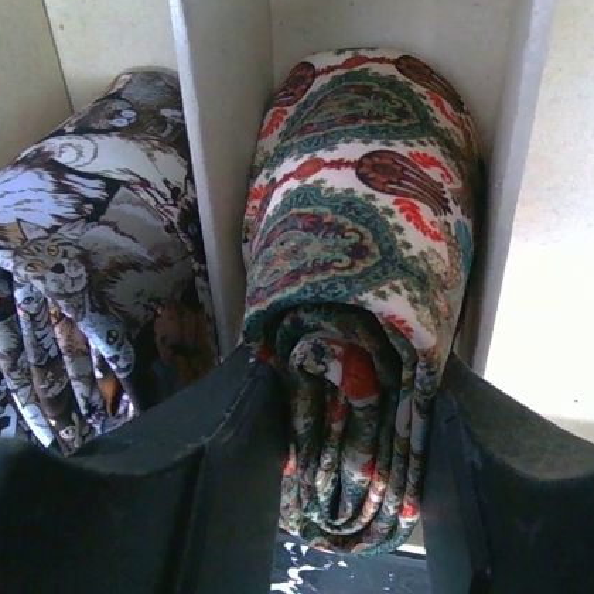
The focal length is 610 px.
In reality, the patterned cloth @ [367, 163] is 0.038m wide.
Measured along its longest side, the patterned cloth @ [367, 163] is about 0.105m.
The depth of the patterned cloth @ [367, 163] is 0.113m.
